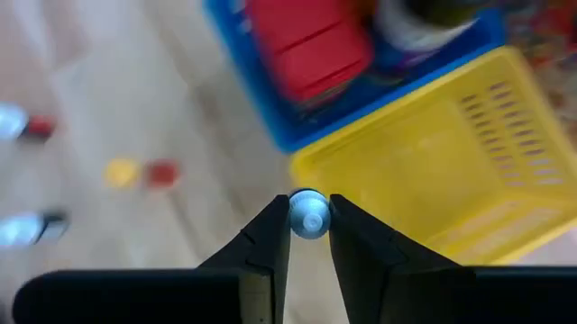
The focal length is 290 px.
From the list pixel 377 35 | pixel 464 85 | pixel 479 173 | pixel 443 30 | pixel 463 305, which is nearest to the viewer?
pixel 463 305

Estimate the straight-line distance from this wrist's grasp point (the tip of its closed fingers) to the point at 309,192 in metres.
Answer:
0.007

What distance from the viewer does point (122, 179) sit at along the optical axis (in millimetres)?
165

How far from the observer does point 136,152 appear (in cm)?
22.8

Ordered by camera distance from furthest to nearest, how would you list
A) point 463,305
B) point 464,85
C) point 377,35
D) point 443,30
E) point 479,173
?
1. point 479,173
2. point 464,85
3. point 377,35
4. point 443,30
5. point 463,305

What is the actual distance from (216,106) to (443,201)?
18.9cm

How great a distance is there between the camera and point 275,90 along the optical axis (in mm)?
186

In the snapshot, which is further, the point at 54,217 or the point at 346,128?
the point at 54,217

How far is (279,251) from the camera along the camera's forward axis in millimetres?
68

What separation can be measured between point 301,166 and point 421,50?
91 millimetres

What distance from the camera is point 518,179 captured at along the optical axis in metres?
0.209

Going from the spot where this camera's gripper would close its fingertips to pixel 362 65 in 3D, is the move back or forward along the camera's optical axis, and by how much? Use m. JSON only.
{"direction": "forward", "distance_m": 0.040}

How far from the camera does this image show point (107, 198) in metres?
0.226

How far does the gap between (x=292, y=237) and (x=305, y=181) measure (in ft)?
0.225

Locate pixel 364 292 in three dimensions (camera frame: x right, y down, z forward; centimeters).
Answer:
(1.9, 3.2, 7.1)

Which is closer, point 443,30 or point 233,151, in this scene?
point 443,30

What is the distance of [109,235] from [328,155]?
0.178 metres

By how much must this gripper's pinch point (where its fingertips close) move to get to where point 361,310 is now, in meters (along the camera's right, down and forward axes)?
(0.008, 0.020, -0.035)

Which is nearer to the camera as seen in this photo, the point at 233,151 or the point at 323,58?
the point at 323,58

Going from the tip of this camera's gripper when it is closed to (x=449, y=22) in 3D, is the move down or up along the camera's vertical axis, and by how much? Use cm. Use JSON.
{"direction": "up", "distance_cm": 8.2}

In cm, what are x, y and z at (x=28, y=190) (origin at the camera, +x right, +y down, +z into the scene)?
(-20.0, 2.3, 22.6)

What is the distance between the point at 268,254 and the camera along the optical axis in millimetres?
64

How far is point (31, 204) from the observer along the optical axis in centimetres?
22.5

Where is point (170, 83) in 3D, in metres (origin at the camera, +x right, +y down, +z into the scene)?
(-0.092, -0.061, 0.232)

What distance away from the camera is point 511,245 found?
172 mm

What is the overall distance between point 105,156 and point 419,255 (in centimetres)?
23.8
